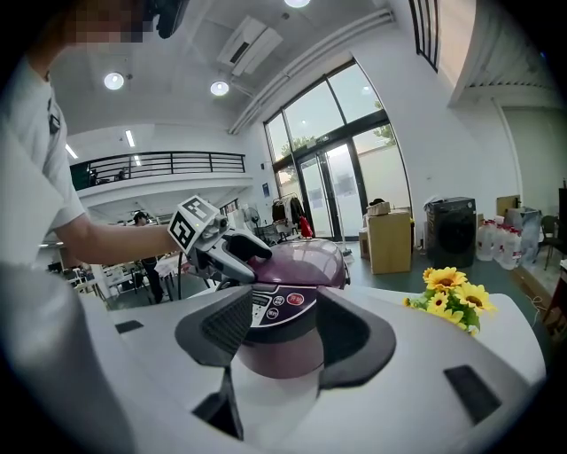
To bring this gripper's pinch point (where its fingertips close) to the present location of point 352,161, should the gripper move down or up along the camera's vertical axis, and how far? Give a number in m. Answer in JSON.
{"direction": "up", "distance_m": 1.428}

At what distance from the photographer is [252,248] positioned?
0.961 feet

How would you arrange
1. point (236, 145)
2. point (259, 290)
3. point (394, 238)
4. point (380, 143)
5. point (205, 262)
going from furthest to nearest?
point (236, 145), point (380, 143), point (394, 238), point (205, 262), point (259, 290)

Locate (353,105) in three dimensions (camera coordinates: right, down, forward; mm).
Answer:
(1612, -2684, 2297)

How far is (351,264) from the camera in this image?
6.861 feet

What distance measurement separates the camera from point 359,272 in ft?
5.880

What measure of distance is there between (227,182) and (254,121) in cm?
245.5

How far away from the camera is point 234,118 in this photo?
4569 mm

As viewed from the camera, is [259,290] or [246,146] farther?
[246,146]

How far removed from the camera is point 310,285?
18.3 cm

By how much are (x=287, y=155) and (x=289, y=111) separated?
1.490 meters

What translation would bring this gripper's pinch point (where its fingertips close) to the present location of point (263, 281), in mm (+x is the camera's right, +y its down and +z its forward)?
(-27, 45, 105)

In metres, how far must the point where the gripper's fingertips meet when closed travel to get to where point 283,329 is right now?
0.085

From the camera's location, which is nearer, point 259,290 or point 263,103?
point 259,290

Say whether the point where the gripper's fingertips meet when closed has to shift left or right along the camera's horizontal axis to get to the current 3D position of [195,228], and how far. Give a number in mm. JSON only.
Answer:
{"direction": "left", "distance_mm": 137}

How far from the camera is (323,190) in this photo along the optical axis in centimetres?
336.0

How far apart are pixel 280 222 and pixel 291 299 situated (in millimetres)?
3476

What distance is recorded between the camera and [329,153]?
304.6 cm

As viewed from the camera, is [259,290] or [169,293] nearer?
[259,290]

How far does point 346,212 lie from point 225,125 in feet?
17.711

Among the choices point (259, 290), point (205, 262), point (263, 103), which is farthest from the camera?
point (263, 103)

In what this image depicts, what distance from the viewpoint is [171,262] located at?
1626mm

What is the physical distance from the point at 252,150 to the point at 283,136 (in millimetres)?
1300

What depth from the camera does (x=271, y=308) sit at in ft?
0.531

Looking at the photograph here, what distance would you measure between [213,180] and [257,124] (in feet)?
8.293

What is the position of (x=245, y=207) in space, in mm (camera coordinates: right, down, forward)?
(-1508, -623, 5209)

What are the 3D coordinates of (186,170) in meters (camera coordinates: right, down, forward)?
(-3.115, -1.665, 3.600)
